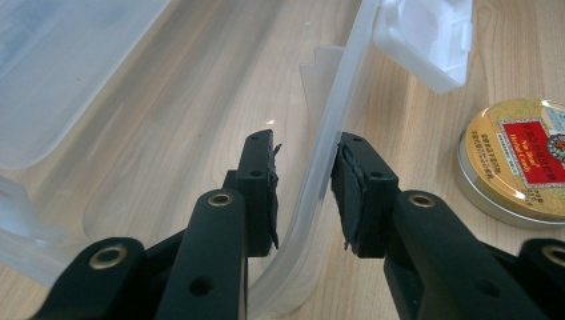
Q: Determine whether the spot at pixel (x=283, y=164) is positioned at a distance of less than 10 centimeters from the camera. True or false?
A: false
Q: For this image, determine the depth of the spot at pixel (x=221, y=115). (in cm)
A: about 23.0 centimeters
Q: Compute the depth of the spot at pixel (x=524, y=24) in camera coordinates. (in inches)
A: about 8.5 inches
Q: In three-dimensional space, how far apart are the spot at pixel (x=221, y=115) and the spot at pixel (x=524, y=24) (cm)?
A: about 23.9 centimeters
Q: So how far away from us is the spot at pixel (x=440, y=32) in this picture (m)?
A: about 0.151 meters
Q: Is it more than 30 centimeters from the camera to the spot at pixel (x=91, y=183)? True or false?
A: false
